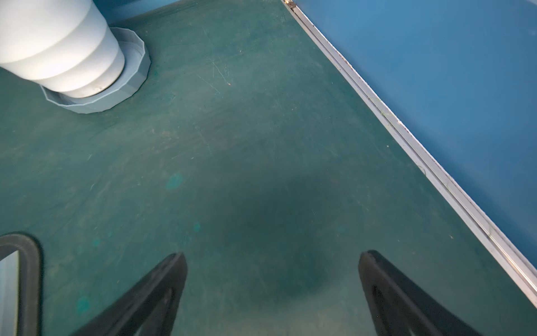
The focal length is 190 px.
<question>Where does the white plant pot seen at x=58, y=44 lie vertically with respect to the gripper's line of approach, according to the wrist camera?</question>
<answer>Up 10.4cm.</answer>
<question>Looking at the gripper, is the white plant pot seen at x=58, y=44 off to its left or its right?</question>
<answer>Left.</answer>
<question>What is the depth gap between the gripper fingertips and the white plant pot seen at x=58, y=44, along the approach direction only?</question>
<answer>Approximately 14.7cm.</answer>
